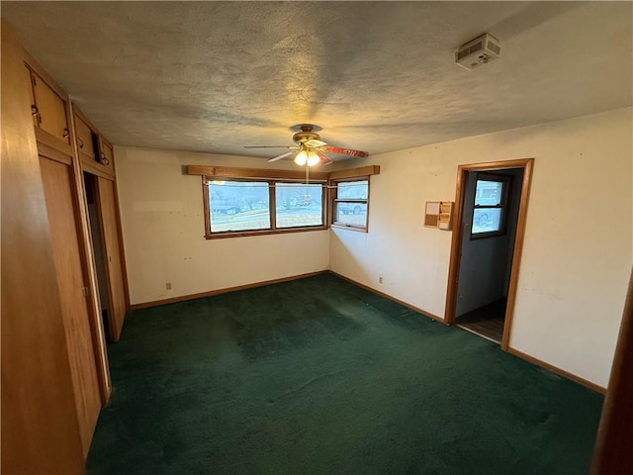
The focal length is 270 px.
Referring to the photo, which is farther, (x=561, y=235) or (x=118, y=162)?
(x=118, y=162)

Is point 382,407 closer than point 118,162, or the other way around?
point 382,407

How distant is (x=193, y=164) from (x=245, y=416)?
333 cm

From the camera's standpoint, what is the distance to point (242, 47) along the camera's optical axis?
1255 mm

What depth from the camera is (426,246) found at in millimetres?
3623

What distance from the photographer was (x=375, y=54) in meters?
1.32

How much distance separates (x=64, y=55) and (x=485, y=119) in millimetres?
2882

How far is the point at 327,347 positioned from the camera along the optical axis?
9.61 ft

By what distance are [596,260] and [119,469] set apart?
148 inches

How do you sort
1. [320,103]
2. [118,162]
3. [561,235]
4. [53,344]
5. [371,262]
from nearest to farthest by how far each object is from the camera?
[53,344], [320,103], [561,235], [118,162], [371,262]

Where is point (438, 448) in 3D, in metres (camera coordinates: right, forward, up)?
(0.80, 1.78, -1.38)

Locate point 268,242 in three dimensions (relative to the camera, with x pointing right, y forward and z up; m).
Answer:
(-0.85, 4.82, -0.10)

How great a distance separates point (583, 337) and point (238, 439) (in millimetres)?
2944

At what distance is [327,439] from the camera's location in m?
1.84

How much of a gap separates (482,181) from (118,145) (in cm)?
472

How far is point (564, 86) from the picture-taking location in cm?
167

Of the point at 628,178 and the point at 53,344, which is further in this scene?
the point at 628,178

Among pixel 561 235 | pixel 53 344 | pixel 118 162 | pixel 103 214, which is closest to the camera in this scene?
pixel 53 344

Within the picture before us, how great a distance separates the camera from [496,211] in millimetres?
3902

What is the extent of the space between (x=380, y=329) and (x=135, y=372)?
8.49ft

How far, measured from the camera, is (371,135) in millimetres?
2914

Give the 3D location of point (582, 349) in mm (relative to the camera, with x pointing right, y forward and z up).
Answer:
(2328, 2383, -984)

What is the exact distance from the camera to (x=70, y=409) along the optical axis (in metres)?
1.25
